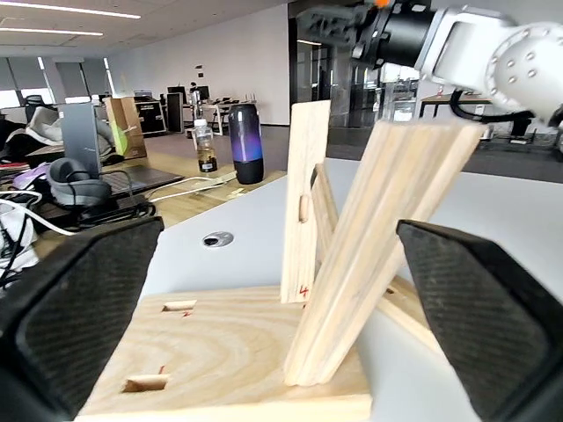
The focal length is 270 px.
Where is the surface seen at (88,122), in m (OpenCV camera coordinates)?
(-0.520, -0.263, 0.724)

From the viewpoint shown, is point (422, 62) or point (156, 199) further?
point (156, 199)

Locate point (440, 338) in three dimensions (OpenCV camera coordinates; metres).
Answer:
(0.045, 0.034, 0.075)

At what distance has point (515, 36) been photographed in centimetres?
19.2

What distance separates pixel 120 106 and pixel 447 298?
1374mm

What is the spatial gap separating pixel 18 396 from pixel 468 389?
0.305 feet

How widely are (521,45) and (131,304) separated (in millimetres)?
289

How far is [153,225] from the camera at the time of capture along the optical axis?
9.1cm

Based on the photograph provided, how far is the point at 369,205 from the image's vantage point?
0.118 metres

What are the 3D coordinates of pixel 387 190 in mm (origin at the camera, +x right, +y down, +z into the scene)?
(45, -12, 112)

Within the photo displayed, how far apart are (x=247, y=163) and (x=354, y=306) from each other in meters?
0.666

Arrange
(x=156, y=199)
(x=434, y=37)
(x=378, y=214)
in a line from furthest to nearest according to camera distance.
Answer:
(x=156, y=199) → (x=434, y=37) → (x=378, y=214)

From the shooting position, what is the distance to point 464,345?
6.5cm

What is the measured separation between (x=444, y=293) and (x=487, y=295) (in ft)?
0.050

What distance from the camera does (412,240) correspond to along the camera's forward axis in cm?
8.9

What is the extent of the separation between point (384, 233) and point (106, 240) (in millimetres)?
107

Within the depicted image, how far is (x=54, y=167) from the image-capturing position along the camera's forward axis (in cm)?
69.7

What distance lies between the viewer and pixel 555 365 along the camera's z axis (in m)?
0.044

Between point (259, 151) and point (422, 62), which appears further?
point (259, 151)

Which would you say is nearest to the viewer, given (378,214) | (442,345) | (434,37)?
(442,345)

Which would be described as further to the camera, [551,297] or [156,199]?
[156,199]

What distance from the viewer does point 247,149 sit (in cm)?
75.7

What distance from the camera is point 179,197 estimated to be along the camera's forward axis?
0.784m
